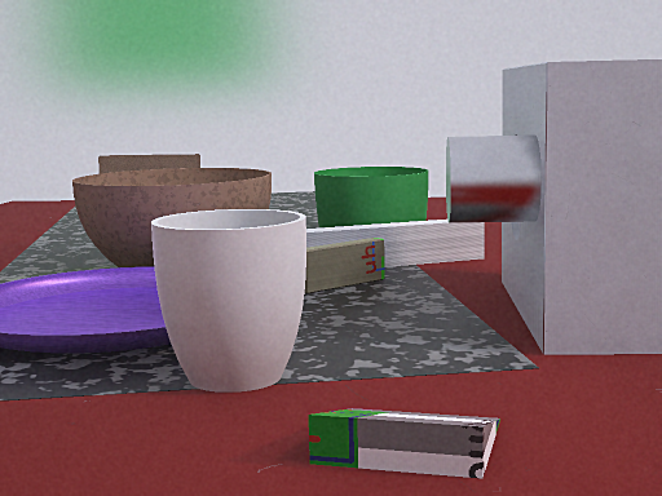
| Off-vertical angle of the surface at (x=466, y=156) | 37 deg |
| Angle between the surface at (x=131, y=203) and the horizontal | 85 deg |
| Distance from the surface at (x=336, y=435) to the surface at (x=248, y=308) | 7 cm |
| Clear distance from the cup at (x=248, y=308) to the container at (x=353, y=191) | 28 cm |
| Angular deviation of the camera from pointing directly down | 81 deg |
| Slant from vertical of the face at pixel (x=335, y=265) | 0 deg |
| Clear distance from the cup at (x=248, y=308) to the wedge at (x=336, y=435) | 4 cm |
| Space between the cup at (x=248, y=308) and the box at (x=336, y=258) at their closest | 12 cm |
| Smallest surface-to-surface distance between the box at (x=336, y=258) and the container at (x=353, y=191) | 12 cm |
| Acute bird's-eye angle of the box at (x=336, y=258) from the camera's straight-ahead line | 52 deg |
